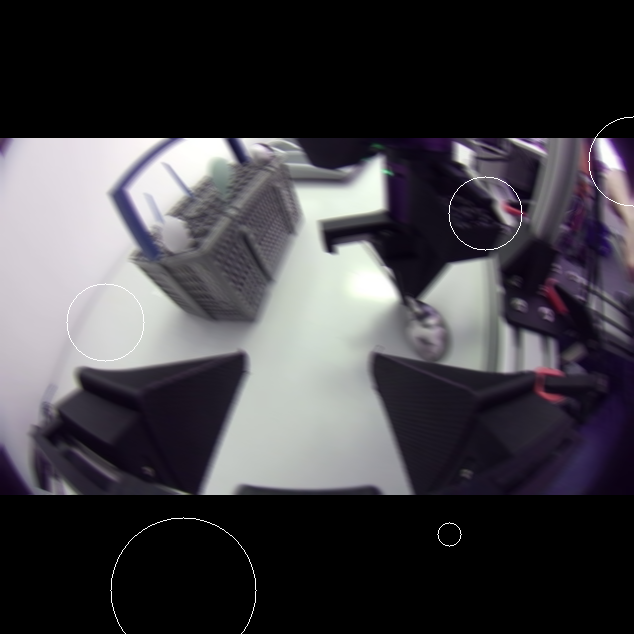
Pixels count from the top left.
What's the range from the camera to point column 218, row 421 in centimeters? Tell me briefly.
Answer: About 7.4 cm.
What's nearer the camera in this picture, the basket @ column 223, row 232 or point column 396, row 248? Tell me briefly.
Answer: Point column 396, row 248 is nearer.
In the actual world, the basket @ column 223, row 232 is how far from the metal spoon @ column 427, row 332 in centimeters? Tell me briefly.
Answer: Just about 21.0 cm.
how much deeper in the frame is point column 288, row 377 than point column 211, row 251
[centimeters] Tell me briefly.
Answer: Around 3.6 cm, I think.
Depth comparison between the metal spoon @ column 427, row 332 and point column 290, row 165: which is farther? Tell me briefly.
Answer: Point column 290, row 165, I'd say.
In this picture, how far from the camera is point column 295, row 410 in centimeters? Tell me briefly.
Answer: That's 19.2 cm.
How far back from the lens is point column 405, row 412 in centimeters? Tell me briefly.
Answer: Somewhere near 7.1 cm.
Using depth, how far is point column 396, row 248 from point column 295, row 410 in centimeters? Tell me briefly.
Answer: I get 16.6 cm.
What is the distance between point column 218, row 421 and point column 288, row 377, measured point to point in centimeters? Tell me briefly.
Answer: It comes to 14.4 cm.
